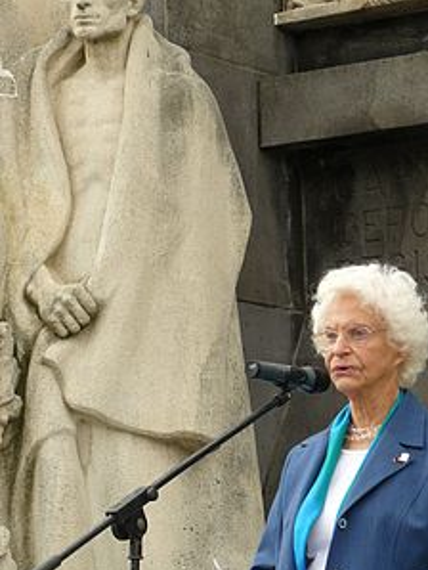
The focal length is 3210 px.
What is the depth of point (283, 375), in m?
7.150
